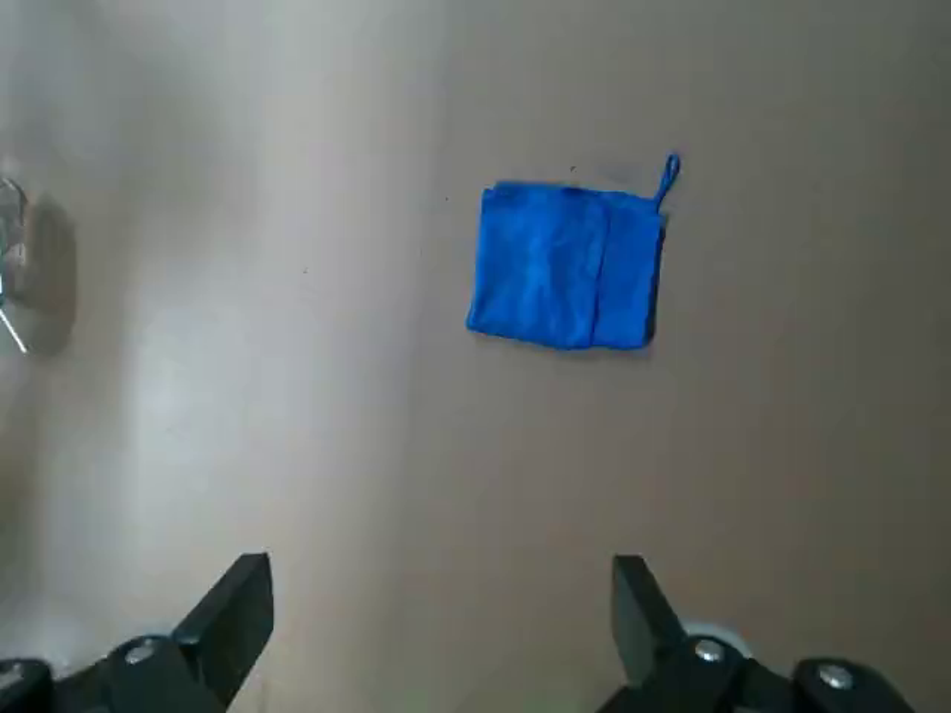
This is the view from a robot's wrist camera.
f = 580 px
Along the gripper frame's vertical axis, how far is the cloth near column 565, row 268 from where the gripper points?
Shift 9.5 centimetres up.

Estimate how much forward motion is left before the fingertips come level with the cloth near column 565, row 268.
About 41.0 centimetres.

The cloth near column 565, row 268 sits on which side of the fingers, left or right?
Right, as far as I can tell.

